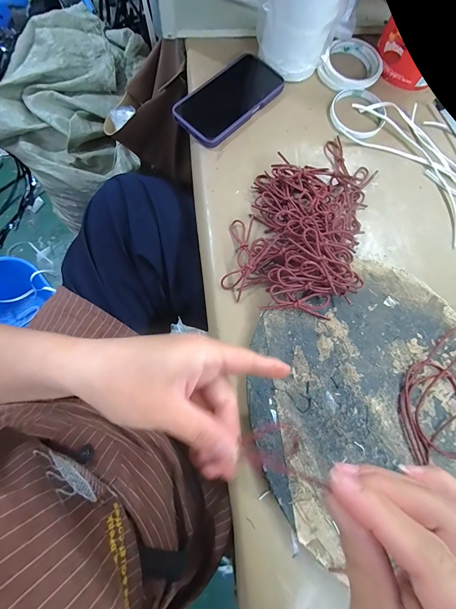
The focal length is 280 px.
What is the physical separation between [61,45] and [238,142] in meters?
0.629

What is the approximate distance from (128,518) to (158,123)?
632 mm

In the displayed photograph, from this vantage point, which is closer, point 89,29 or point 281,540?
point 281,540

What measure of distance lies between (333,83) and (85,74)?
617mm

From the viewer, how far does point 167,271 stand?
1.294 ft

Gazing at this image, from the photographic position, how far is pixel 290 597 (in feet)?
0.896

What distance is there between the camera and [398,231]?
14.60 inches

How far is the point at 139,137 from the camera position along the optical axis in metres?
0.590

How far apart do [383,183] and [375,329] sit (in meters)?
0.209

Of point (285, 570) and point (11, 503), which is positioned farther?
point (285, 570)

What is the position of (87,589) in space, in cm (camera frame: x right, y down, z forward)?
(-9.5, 19.3, 18.8)

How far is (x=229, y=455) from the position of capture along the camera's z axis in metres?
0.171

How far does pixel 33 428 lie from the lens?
0.310 metres

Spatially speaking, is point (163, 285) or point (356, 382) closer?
point (356, 382)

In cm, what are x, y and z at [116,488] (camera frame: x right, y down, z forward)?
(-11.7, 19.1, 28.9)

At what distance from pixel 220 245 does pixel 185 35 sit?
1.109ft

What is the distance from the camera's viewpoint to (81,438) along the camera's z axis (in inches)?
12.06

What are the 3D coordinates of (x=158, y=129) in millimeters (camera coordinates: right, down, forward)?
(-141, -355, 563)

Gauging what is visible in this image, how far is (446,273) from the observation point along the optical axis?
362mm

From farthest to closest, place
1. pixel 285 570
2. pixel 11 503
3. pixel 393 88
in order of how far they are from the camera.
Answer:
pixel 393 88 → pixel 285 570 → pixel 11 503

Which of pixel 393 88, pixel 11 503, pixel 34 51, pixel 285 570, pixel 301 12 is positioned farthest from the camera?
pixel 34 51

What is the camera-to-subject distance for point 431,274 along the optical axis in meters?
0.361

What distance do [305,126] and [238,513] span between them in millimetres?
489
